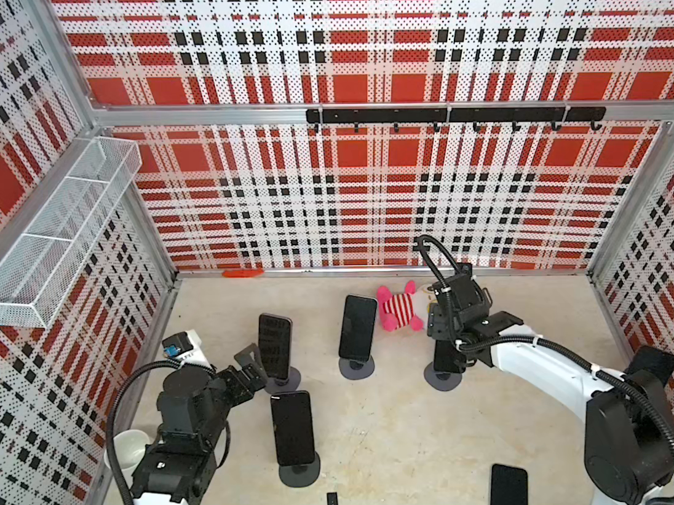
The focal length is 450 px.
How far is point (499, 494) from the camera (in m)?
0.851
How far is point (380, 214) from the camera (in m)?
1.155
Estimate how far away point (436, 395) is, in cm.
100.5
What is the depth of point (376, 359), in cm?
105.3
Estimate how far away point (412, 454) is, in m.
0.909
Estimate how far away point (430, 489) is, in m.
0.868
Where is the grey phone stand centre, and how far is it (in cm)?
(443, 381), 101.8 cm
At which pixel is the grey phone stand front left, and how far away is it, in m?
(291, 474), 0.883 m
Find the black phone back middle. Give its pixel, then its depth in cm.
(355, 340), 96.4 cm
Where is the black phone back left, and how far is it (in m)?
(275, 332), 0.924 m
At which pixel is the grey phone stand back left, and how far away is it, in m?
(292, 384), 1.013 m
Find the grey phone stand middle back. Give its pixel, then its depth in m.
(350, 368), 1.038 m
